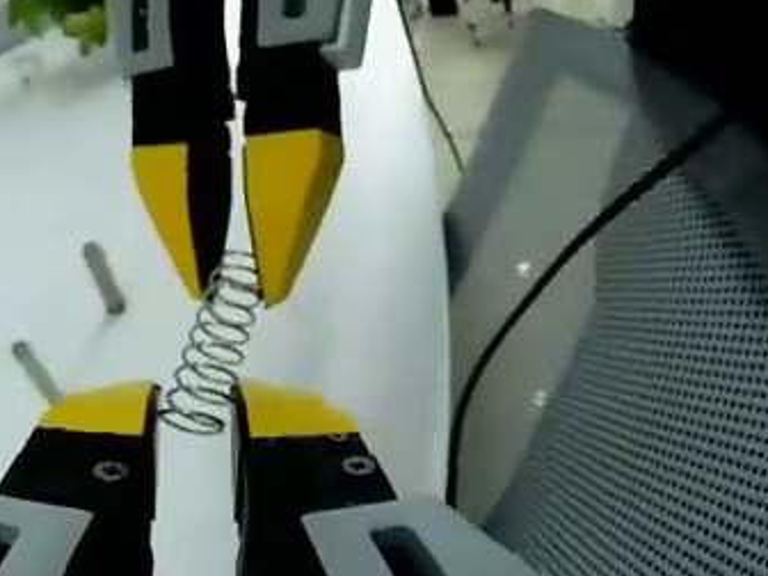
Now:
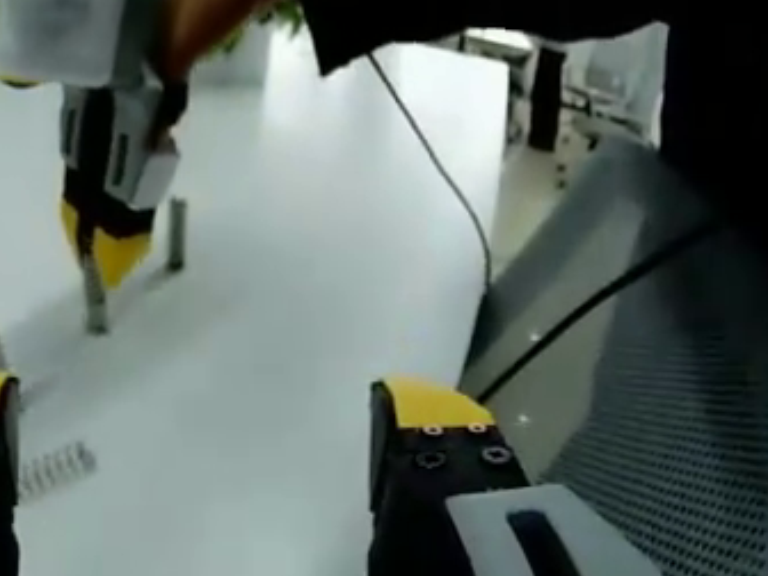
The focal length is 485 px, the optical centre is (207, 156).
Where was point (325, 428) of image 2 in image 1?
hidden
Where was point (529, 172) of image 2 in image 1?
[440, 39]
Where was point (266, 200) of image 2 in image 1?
hidden
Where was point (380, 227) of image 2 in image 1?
hidden
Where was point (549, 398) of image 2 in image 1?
[553, 330]
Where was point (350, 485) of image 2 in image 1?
hidden
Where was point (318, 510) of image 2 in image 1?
hidden
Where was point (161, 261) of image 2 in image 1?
[102, 307]
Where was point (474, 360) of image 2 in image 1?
[458, 293]
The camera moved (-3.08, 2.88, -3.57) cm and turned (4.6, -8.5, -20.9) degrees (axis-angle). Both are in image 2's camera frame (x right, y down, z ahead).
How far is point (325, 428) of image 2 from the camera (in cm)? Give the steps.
Match in image 1: hidden, so can't triangulate
Depth ≈ 22.5 cm
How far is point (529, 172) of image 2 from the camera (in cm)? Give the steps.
Match in image 1: (440, 39)
Lens distortion: too large to triangulate
Depth ≈ 291.7 cm
